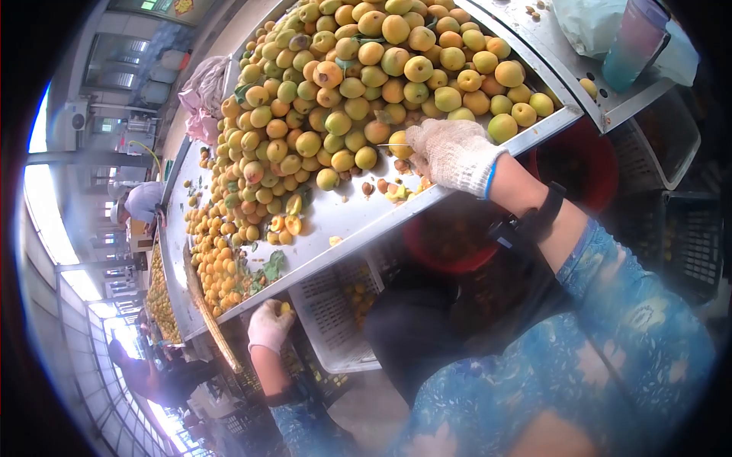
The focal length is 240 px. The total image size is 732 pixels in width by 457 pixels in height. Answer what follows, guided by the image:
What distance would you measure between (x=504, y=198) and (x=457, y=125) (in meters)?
0.10

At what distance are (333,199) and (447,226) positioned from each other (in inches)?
12.29

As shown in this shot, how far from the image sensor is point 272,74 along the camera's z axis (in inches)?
15.17

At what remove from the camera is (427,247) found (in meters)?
0.64

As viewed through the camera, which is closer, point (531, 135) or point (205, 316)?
point (531, 135)

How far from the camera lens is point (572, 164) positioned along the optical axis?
0.50 meters

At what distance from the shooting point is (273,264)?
0.56m

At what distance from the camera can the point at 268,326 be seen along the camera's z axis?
1.125 ft

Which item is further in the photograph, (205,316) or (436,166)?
(205,316)

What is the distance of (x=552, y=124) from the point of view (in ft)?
0.83

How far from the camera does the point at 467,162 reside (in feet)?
0.78

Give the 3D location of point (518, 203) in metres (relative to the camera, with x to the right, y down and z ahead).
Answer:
(0.143, -0.023, 0.219)

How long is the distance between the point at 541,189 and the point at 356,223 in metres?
0.34

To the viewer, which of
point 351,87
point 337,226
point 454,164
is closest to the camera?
point 454,164

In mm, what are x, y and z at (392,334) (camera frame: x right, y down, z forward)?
(16, 175, 348)

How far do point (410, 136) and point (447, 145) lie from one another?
5.8cm

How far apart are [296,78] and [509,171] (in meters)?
0.42

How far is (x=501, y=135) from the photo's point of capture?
30.1cm

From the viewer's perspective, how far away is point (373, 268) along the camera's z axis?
0.58 meters

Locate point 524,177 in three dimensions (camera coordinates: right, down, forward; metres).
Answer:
(0.152, -0.051, 0.216)

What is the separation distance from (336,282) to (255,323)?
0.56m

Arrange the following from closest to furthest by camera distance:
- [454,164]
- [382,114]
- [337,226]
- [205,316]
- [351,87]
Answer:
[454,164] < [351,87] < [382,114] < [337,226] < [205,316]
